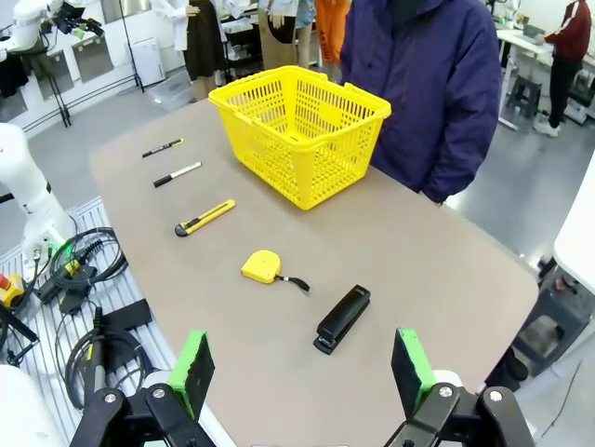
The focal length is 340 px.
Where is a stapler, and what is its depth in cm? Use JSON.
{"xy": [343, 319], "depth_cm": 48.6}
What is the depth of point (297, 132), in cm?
90.4
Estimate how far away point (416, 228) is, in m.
0.66
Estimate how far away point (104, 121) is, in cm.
309.2
